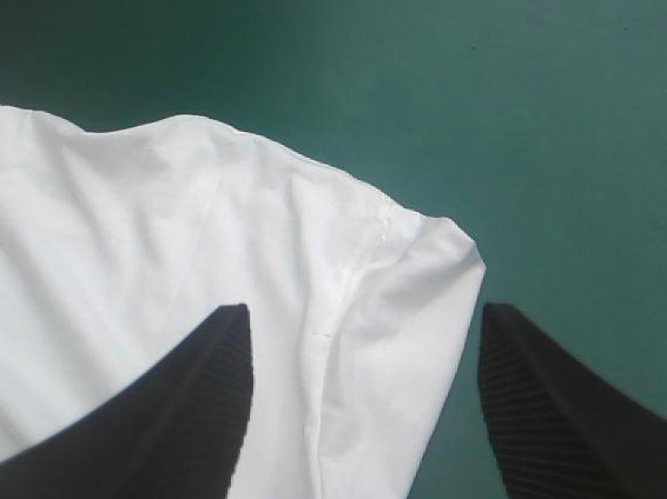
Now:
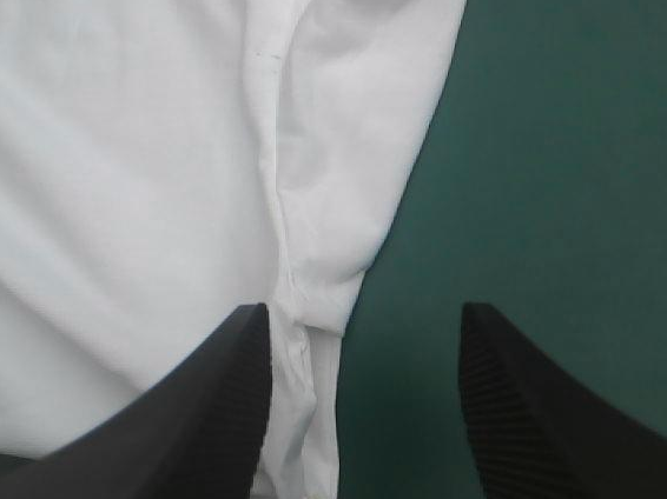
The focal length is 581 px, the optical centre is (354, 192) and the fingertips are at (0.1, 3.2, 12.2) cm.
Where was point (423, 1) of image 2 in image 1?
[443, 300]
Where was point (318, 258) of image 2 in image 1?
out of view
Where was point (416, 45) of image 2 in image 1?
[435, 336]
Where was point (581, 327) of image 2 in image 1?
out of view
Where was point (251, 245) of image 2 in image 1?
out of view
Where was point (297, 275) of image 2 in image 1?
out of view
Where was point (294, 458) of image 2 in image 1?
out of view
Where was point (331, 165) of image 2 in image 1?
[363, 436]
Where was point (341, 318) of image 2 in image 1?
out of view
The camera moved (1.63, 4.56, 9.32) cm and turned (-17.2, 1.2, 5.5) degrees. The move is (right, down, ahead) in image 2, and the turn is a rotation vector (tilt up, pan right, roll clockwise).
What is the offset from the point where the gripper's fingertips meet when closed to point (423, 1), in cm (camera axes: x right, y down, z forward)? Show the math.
In image 1: (443, 300)
Lens distortion: small
With the camera's turn undone = (443, 300) rotated by (17.2, -1.2, -5.5) degrees = (431, 116)
Parallax in y = 116 − 1 = 115 px
Pixels from centre = 116 − 192 = -76 px
Depth = (focal length × move down − pixels from centre × move ahead) ÷ parallax = (581 × 4.56 − (-76) × 9.32) ÷ 115 = (2649.36 − (-708.32)) ÷ 115 = 3357.68 ÷ 115 = 29.2 cm
Right of the camera = (x − centre x) × depth ÷ focal length = (423 − 354) × 29.2 ÷ 581 = 3.5 cm
Down from the camera = (y − centre y) × depth ÷ focal length = (1 − 192) × 29.2 ÷ 581 = -9.6 cm
From the fingertips = (right, down, depth) − fingertips = (3.5, -9.6, 29.2) − (0.1, 3.2, 12.2) = (3.4, -12.8, 17.0) cm
Between the fingers? no
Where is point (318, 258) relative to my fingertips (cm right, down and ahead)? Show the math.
In image 1: out of view, so can't triangulate
Depth by eye ≈ 23.7 cm
Right of the camera = (x − centre x) × depth ÷ focal length = (318 − 354) × 23.7 ÷ 581 = -1.5 cm
Down from the camera = (y − centre y) × depth ÷ focal length = (258 − 192) × 23.7 ÷ 581 = 2.7 cm
From the fingertips = (right, down, depth) − fingertips = (-1.5, 2.7, 23.7) − (0.1, 3.2, 12.2) = (-1.6, -0.5, 11.5) cm
Between the fingers? no
